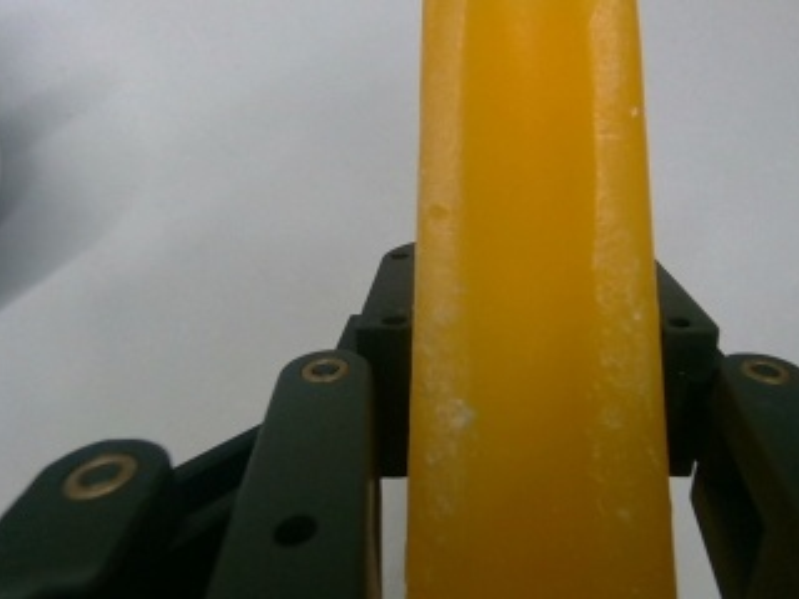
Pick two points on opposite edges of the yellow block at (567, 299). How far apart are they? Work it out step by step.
Real span ~ 3.3 cm
Opposite edges: (418, 299), (655, 299)
Apparent span = 655 - 418 = 237 px
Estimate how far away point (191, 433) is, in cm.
17.6
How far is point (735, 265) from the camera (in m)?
0.215
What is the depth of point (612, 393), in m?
0.072
